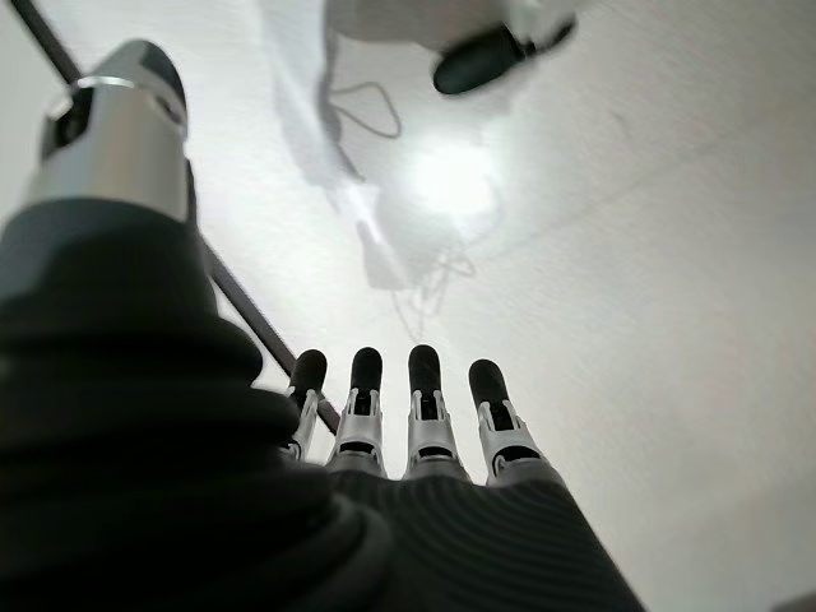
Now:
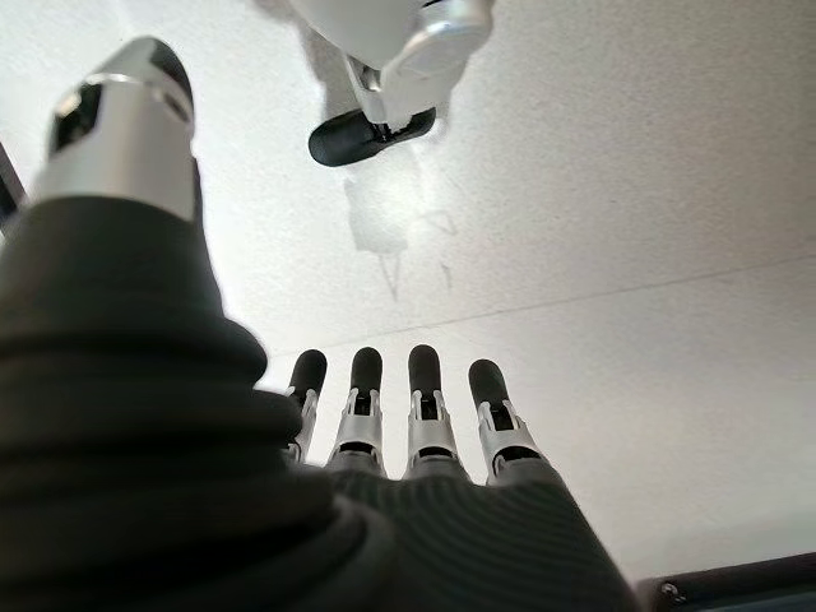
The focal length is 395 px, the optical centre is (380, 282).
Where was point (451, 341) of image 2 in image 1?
[649, 213]
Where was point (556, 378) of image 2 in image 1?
[796, 221]
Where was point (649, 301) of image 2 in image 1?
out of view
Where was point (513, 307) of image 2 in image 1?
[718, 145]
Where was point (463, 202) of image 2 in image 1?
[623, 30]
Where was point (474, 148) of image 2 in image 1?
out of view
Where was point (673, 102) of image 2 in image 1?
out of view
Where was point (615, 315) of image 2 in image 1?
out of view
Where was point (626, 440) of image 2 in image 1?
out of view
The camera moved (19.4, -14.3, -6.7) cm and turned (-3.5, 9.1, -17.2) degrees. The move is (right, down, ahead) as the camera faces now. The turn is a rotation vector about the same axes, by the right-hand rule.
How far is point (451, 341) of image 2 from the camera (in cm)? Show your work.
Match in image 1: (649, 213)
Lens distortion: too large to triangulate
Depth ≈ 74.6 cm
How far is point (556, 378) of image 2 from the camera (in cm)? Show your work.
Match in image 1: (796, 221)
Lens distortion: too large to triangulate
Depth ≈ 78.5 cm
